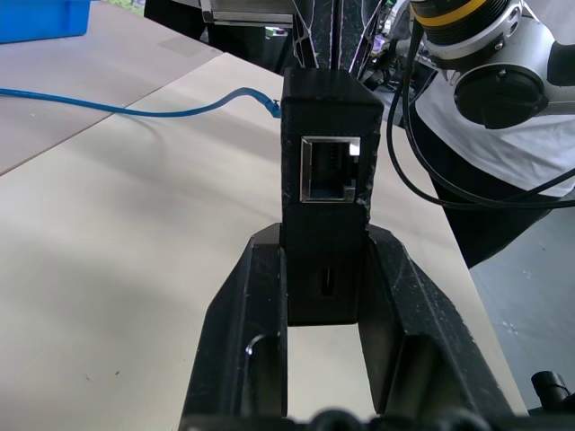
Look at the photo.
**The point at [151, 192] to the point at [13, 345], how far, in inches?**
5.6 inches

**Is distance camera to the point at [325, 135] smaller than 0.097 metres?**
Yes

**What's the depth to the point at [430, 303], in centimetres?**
6.5 centimetres

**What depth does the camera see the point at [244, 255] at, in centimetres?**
7.7 centimetres

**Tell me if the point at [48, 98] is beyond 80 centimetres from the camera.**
No

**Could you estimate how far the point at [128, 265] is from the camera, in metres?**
0.215 metres

